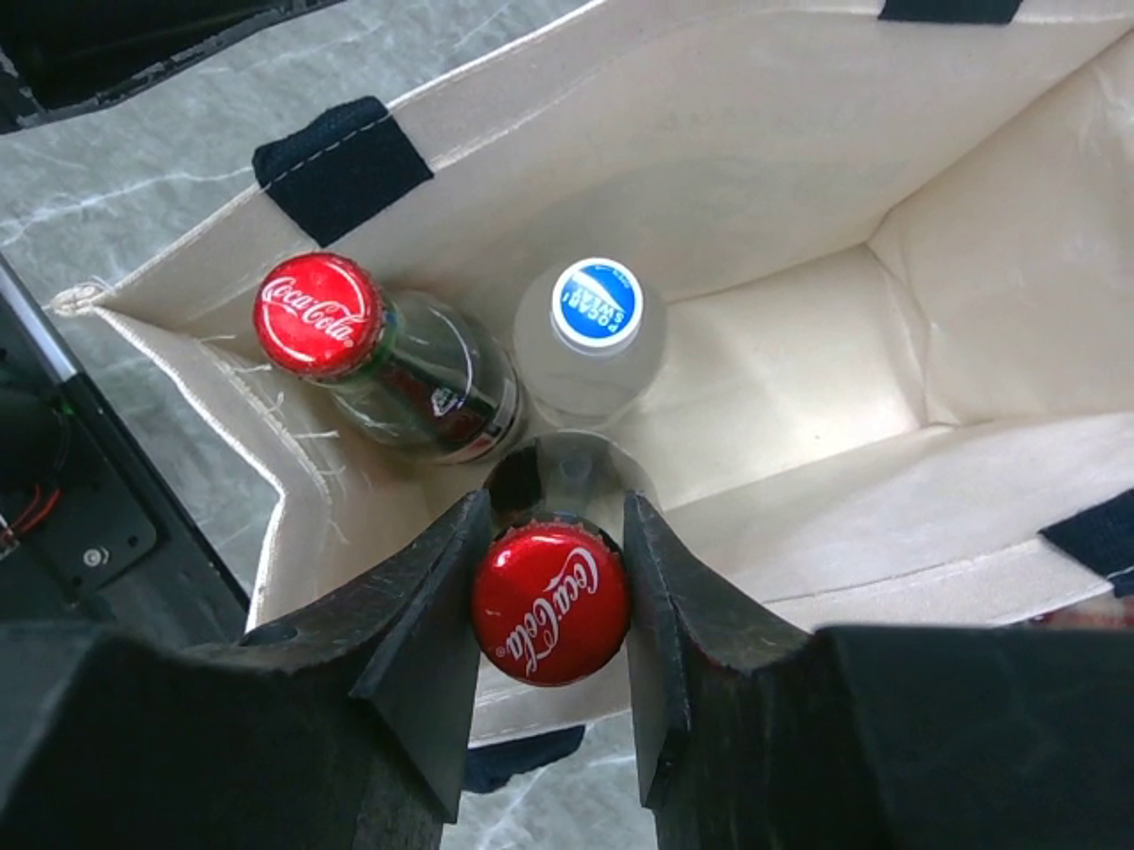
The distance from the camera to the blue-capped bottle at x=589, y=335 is 0.224m.
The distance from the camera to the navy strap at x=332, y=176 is 0.181m.
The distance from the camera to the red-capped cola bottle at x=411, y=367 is 0.200m.
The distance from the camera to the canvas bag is 0.432m.
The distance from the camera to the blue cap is 0.225m.
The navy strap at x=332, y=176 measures 0.037m across.
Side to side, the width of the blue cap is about 0.029m.
